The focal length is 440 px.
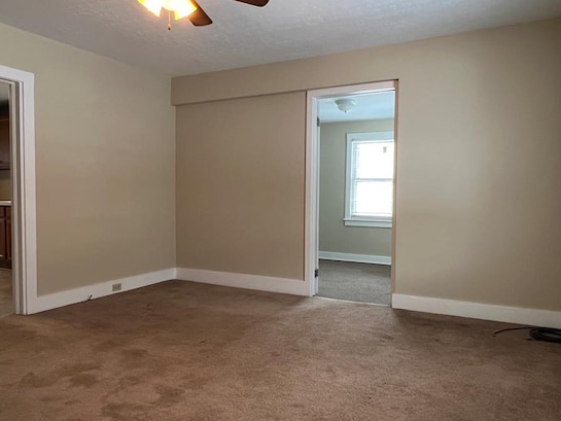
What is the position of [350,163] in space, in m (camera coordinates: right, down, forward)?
(1.16, -0.78, 7.26)

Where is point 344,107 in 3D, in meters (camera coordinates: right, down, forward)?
(0.78, -1.26, 5.37)

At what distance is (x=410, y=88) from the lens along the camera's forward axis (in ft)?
13.1

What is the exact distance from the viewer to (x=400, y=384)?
248cm

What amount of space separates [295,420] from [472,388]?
1061 millimetres

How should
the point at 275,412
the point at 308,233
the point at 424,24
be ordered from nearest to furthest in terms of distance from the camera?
the point at 275,412, the point at 424,24, the point at 308,233

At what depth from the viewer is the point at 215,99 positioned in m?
5.00

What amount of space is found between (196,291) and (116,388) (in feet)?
7.68

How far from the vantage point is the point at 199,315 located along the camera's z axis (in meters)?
3.80

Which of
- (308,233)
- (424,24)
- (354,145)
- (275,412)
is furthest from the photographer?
(354,145)

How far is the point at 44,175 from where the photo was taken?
12.7 ft

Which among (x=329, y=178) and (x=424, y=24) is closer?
(x=424, y=24)

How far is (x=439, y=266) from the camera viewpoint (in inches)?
155

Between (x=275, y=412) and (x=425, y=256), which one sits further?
(x=425, y=256)

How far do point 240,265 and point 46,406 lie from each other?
2.94 metres

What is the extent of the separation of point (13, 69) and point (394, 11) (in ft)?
10.2

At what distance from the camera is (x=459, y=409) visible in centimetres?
220

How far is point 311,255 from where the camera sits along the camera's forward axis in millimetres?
4598

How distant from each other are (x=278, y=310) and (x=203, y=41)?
8.30 ft

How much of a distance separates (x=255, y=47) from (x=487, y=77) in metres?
2.06

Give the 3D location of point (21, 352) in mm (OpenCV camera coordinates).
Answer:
(-1724, 944, 2865)

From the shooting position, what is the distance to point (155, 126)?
5.07m

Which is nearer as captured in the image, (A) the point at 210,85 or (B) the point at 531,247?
(B) the point at 531,247
